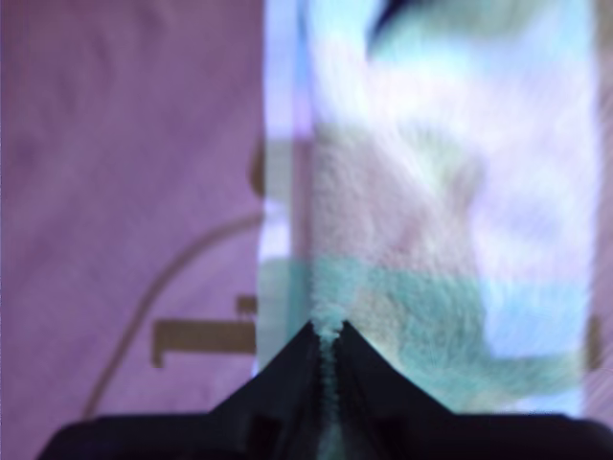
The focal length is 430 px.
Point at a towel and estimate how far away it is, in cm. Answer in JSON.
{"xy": [433, 179], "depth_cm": 16.2}
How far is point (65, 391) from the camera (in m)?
0.20
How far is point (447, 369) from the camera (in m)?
0.15
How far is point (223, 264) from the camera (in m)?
0.20
